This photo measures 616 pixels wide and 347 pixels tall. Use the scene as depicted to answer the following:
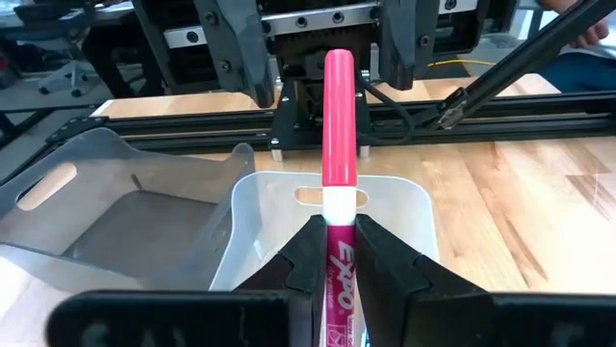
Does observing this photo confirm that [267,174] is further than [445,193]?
No

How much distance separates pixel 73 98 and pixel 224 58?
9.952 feet

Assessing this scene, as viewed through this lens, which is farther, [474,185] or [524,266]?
[474,185]

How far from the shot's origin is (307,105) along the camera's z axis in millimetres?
366

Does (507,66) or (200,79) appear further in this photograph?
(507,66)

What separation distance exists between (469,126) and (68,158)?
0.434 m

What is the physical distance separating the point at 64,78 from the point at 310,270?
11.883ft

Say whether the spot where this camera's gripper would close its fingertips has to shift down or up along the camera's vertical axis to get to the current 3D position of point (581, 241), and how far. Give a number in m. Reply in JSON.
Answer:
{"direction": "down", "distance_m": 0.036}

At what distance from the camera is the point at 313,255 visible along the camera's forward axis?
74 millimetres

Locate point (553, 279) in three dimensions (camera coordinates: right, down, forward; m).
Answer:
(0.189, 0.080, 0.240)

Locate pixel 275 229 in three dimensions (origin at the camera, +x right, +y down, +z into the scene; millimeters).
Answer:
(-31, 47, 274)

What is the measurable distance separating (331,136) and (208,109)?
41.2cm

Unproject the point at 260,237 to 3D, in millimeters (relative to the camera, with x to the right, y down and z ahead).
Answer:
(-44, 53, 272)

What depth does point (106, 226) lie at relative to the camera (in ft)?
1.046

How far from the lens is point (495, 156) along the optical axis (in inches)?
13.86

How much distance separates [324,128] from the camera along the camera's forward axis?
111 millimetres

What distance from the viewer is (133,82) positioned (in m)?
2.296

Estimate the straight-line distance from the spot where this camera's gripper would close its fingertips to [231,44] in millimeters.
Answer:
110

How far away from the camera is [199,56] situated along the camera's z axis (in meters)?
0.182

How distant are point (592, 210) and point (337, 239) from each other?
1.031 ft

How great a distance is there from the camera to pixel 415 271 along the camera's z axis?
0.066 metres

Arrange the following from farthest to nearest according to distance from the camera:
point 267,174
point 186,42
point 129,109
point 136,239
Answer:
1. point 129,109
2. point 136,239
3. point 267,174
4. point 186,42

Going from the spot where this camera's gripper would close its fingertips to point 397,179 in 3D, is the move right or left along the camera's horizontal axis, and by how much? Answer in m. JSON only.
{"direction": "right", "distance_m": 0.050}

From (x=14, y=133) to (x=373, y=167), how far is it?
9.031 feet

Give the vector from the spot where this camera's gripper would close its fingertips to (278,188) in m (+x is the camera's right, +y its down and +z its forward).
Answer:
(-0.035, -0.010, 0.136)

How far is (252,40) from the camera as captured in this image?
14.7cm

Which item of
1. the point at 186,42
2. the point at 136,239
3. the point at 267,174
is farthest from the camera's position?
the point at 136,239
